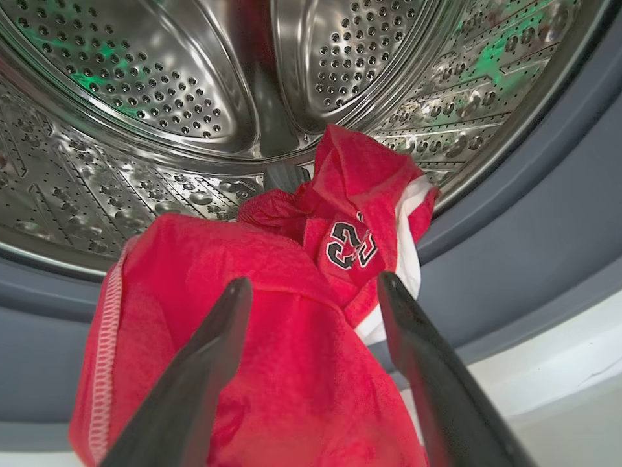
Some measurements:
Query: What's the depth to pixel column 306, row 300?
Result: approx. 6.2 inches
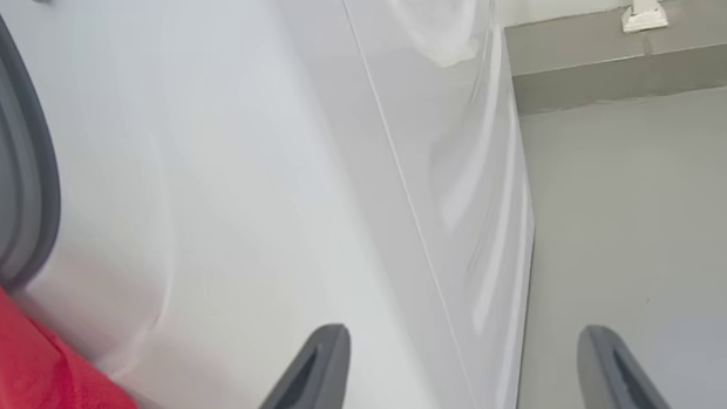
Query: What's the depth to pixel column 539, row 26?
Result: approx. 37.6 inches
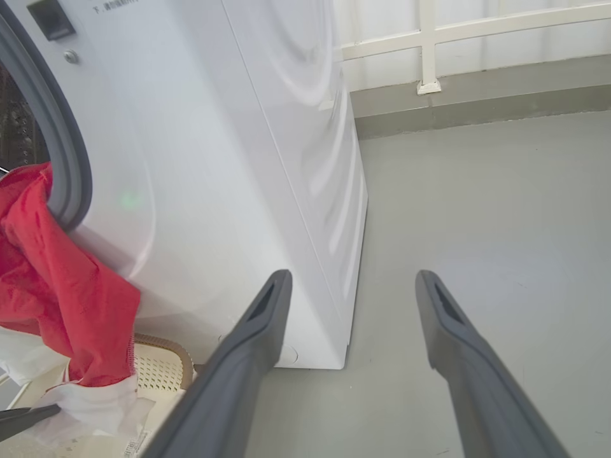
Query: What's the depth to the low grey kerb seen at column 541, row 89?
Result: approx. 28.0 inches
